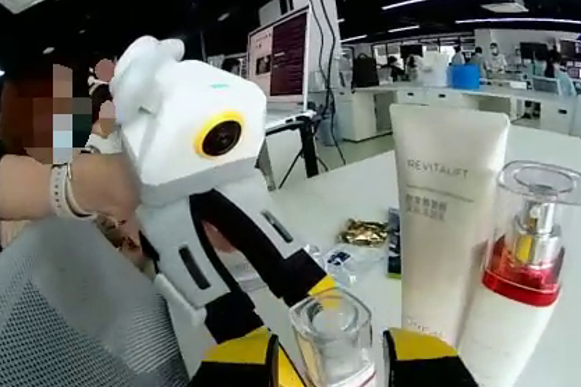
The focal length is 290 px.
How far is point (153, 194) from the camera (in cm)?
12.8
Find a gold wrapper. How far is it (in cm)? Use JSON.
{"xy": [360, 231], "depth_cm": 39.3}
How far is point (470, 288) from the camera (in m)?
0.13
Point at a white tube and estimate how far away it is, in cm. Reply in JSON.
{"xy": [450, 148], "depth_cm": 11.8}
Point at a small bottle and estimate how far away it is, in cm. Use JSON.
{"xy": [539, 195], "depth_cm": 8.7}
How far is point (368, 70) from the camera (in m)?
3.40
